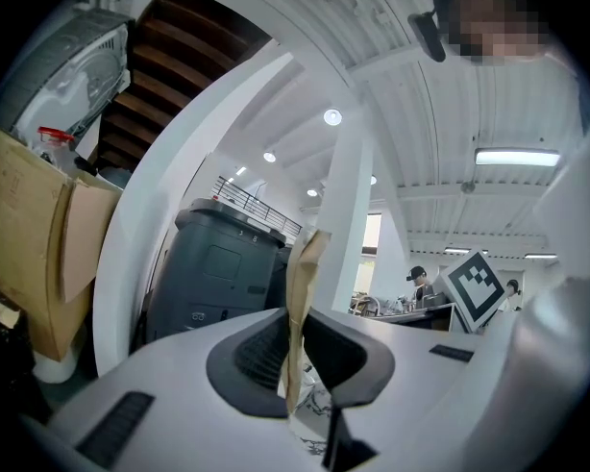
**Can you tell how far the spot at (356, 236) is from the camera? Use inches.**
around 29.3 inches

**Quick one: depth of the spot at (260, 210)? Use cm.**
around 631.5 centimetres

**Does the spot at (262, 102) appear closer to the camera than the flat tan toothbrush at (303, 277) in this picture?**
no

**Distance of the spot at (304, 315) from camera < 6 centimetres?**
no

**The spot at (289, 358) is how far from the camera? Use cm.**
around 9.4 centimetres

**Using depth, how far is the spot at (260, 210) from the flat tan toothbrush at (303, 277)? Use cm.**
around 651.5 centimetres

